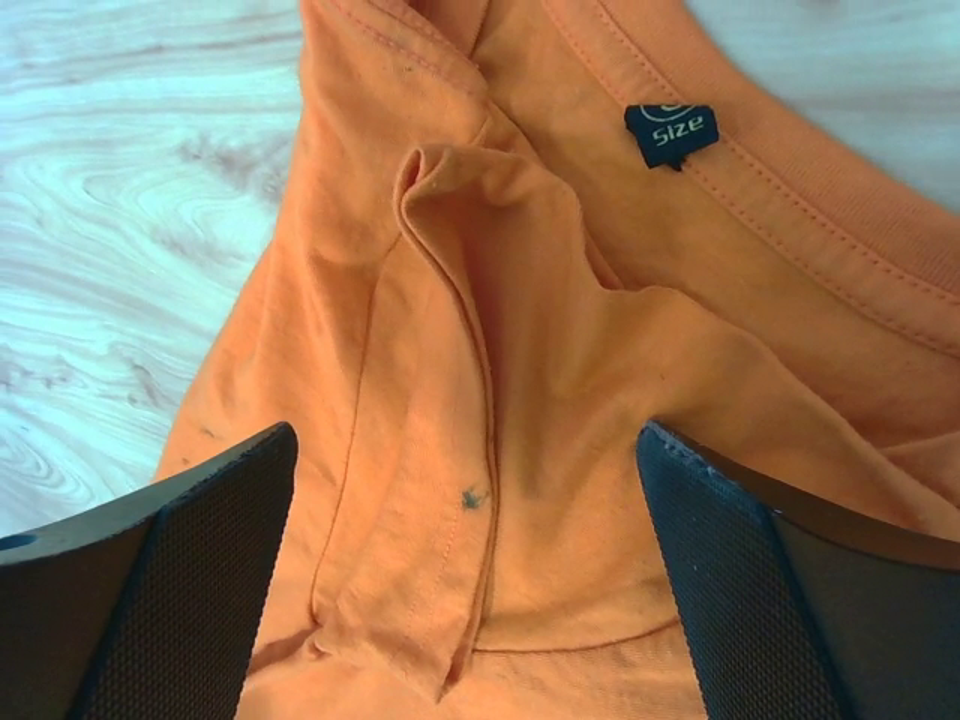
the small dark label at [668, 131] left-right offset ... Right by 4.3 cm.
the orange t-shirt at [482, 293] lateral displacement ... Right by 0.3 cm.
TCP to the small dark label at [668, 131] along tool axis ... 3.8 cm.
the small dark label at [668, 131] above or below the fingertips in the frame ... Above.
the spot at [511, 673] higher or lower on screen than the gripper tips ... Lower.
